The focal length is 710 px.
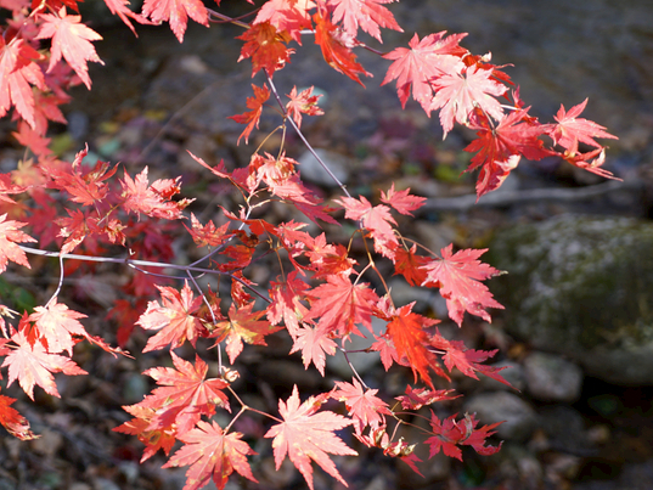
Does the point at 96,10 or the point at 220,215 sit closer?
the point at 220,215

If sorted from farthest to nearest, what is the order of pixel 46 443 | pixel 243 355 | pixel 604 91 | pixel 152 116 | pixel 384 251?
pixel 604 91 → pixel 152 116 → pixel 243 355 → pixel 46 443 → pixel 384 251

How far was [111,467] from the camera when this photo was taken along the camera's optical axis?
2.90m

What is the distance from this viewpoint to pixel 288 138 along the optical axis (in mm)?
4402

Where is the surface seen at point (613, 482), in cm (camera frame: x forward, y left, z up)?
(362, -133, -111)

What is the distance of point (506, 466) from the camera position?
354 cm

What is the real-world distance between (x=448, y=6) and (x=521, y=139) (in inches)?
192

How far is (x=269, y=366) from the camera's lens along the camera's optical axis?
3.43 metres

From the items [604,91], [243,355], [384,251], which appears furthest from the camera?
[604,91]

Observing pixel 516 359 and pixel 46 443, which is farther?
pixel 516 359

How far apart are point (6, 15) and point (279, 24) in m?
2.74

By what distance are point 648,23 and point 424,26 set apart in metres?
1.99

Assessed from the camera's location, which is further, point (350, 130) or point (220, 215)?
point (350, 130)

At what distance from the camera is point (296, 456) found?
1576 mm

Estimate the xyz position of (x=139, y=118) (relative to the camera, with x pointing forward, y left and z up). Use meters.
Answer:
(4.27, 1.16, 0.78)

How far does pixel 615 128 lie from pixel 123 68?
347 centimetres

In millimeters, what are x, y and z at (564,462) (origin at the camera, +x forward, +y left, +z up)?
(3625, -1113, -1032)

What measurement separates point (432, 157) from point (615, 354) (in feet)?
5.35

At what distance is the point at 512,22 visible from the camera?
6.18 m

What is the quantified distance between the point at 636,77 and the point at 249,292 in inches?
195

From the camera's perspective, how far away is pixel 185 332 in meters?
1.64

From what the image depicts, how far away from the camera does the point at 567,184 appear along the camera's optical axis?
490 cm

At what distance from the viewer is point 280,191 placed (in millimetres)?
1696
